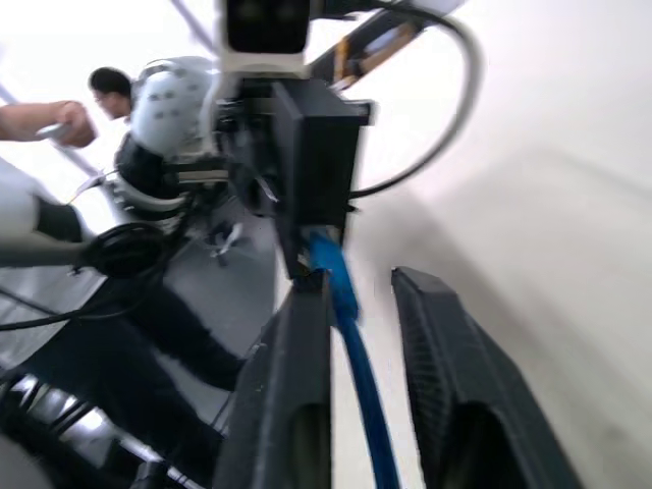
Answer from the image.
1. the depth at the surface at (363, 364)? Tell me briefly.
Maybe 0.093 meters.
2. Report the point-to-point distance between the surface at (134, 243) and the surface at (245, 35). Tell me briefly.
Close to 0.199 meters.
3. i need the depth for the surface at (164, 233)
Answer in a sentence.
I'd estimate 0.322 meters.
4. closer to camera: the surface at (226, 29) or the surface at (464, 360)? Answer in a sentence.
That's the surface at (464, 360).
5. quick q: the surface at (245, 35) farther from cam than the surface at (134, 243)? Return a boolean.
False
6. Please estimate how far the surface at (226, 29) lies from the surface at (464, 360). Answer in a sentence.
I get 0.158 meters.
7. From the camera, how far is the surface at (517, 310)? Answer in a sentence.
The depth is 0.195 meters.
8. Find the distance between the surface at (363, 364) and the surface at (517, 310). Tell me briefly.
Roughly 0.134 meters in a straight line.
